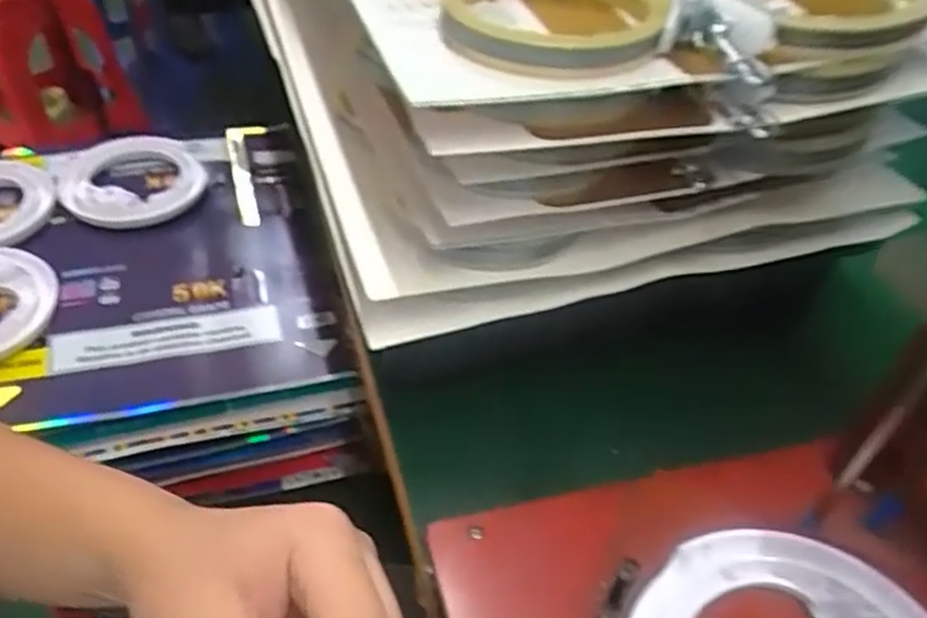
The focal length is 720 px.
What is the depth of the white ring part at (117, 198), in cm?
69.4
